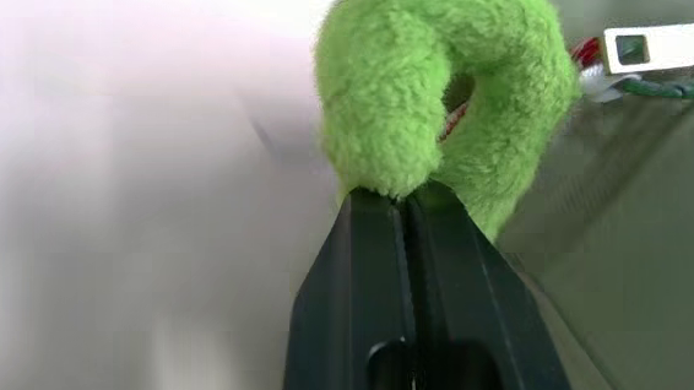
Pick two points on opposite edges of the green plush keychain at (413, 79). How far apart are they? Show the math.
True size ≈ 4.8 cm
Edges: (315, 51), (559, 122)
Apparent size = √((559 − 315)² + (122 − 51)²) = 254 px
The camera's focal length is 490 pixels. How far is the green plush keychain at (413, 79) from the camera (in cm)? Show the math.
Distance = focal length × true size / apparent size = 490 × 4.8 / 254 = 9.3 cm
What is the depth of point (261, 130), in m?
0.256
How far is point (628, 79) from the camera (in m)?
0.103
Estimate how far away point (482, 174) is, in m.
0.093
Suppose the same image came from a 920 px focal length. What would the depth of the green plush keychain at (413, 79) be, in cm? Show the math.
Distance = focal length × true size / apparent size = 920 × 4.8 / 254 = 17.4 cm
